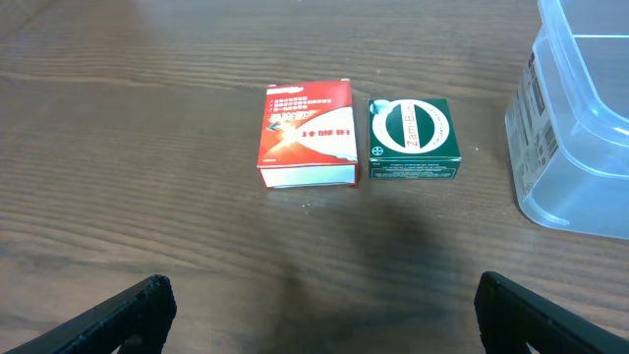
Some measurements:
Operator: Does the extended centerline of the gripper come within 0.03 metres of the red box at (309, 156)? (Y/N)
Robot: Y
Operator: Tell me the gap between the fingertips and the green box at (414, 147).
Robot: 0.159 metres
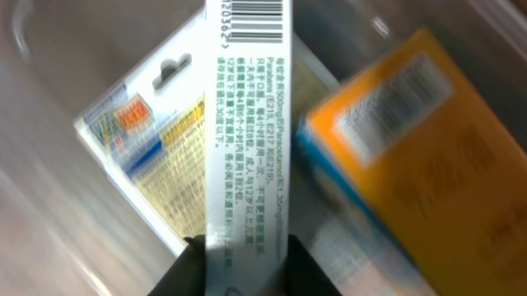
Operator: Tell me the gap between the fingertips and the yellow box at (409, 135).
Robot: 0.057 metres
